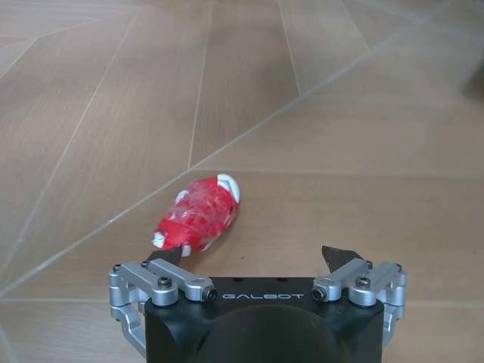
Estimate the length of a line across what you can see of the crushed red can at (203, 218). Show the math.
Actual size ~ 5.1 cm
Edge pixels: (175, 199), (224, 232)
Size in pixels = sqrt((224 - 175)**2 + (232 - 199)**2) = 59 px
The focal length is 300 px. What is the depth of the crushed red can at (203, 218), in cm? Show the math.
Distance from the camera = focal length * actual size / size in pixels = 300 * 5.1 / 59 = 25.9 cm
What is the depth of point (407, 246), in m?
0.27
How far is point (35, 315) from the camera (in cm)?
22.5
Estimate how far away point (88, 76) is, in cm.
43.6
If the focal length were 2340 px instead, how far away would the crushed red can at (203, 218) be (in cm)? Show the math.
Distance from the camera = focal length * actual size / size in pixels = 2340 * 5.1 / 59 = 202.3 cm
